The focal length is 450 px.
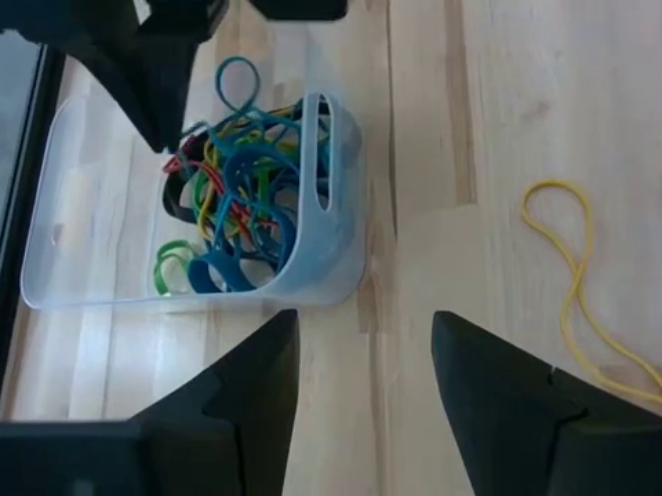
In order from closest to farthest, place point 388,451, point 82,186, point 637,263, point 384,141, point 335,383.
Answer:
point 637,263 → point 388,451 → point 335,383 → point 384,141 → point 82,186

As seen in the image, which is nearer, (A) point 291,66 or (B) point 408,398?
(B) point 408,398

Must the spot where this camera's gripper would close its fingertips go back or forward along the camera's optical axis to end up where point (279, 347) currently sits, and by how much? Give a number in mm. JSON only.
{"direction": "back", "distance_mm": 26}

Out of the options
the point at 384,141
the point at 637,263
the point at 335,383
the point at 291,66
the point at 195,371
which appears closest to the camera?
the point at 637,263

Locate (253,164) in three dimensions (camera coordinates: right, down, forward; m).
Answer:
(-0.044, -0.047, 0.250)

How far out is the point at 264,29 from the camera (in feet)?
1.10

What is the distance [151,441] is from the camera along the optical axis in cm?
3.5

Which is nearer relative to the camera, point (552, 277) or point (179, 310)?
point (552, 277)

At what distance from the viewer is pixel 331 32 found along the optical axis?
0.992ft

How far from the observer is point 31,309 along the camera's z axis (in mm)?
389

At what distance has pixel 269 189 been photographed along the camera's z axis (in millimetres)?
250

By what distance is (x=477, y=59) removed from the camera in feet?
0.81

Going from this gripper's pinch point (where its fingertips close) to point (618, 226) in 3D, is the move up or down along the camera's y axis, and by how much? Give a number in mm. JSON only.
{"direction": "up", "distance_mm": 29}

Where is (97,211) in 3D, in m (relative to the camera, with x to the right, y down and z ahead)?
(-0.200, -0.031, 0.377)

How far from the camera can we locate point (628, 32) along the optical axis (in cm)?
21.4

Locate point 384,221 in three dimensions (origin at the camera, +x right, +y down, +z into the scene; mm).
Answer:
(30, -15, 251)

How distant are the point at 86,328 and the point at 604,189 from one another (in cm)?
36.0

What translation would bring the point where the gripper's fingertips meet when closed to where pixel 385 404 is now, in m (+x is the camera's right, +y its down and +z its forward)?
(0.018, 0.059, 0.116)

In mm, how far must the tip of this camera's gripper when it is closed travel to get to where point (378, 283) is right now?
134

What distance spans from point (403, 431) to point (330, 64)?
0.752 feet

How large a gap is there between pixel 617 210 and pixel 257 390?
195 millimetres

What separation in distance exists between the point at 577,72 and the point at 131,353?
326mm

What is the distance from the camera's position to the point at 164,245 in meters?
0.30

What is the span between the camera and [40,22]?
0.558 feet

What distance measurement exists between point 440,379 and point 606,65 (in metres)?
0.20

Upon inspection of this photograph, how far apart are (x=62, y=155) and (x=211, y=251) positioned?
0.862ft

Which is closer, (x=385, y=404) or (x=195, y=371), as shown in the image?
(x=385, y=404)
